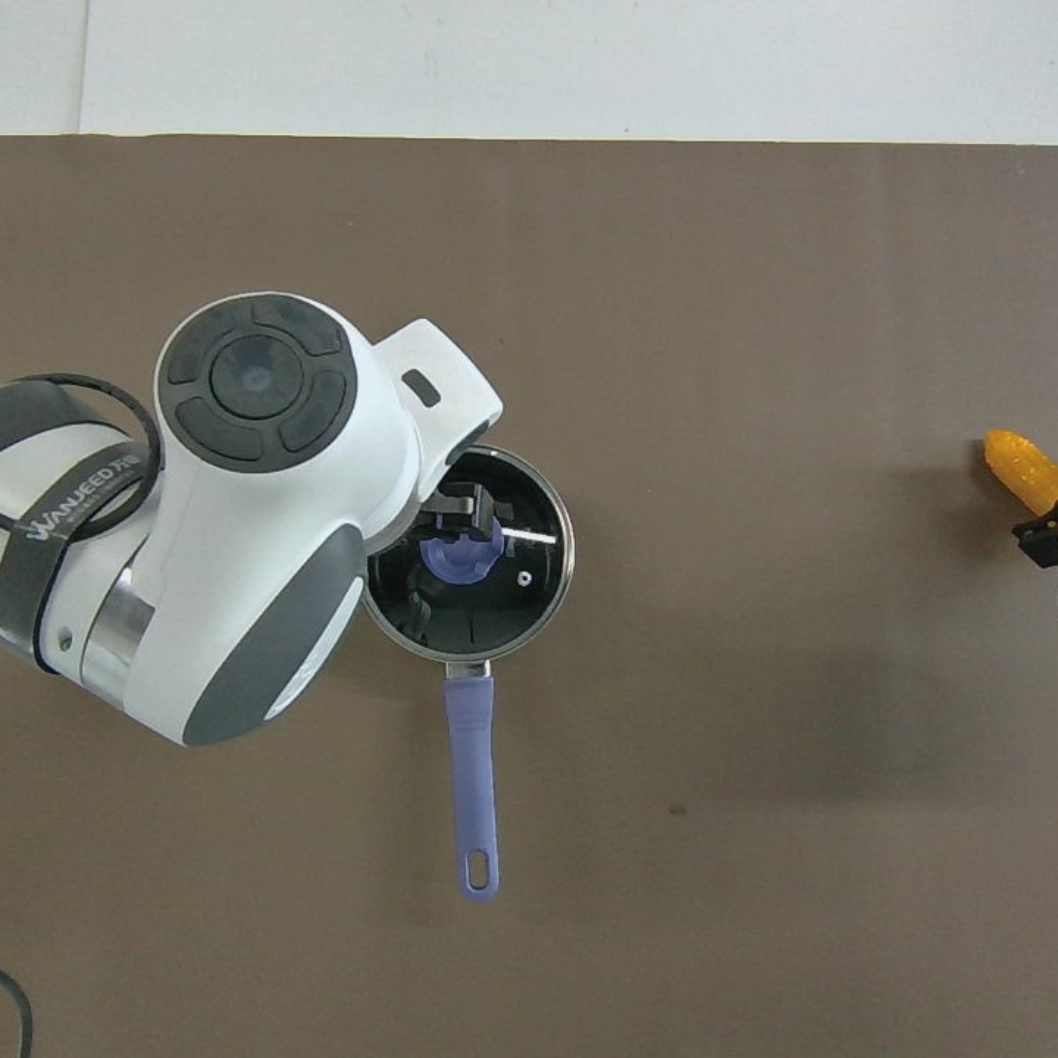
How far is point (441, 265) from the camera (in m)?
0.921
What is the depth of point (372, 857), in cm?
84.6
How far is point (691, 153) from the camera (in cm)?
93.2
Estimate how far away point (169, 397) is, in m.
0.327
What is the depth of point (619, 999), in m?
0.828
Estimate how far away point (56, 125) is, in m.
0.934
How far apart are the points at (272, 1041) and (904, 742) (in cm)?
58.1
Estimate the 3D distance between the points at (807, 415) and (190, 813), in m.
0.636
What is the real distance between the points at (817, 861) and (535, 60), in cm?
76.6
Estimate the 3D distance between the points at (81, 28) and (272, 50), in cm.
18.2
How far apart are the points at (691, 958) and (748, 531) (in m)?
0.363
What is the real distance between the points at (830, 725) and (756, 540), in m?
0.170
